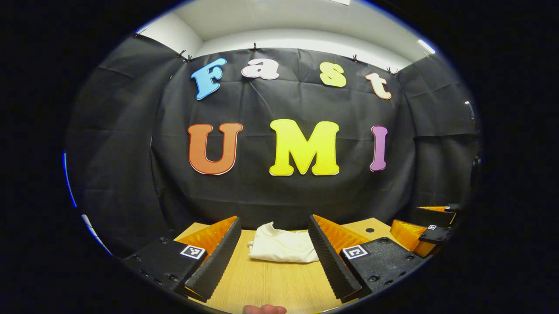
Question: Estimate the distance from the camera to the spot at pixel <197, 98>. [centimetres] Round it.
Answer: Around 57 cm

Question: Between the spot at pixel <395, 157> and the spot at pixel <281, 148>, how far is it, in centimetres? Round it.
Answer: Around 71 cm

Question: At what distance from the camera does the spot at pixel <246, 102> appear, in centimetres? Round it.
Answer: Around 60 cm

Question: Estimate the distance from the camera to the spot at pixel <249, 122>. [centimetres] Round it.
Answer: Around 60 cm

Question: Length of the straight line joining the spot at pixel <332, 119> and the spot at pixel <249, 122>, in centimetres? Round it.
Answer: Around 40 cm

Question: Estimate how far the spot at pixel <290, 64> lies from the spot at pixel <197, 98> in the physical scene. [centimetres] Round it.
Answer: Around 53 cm

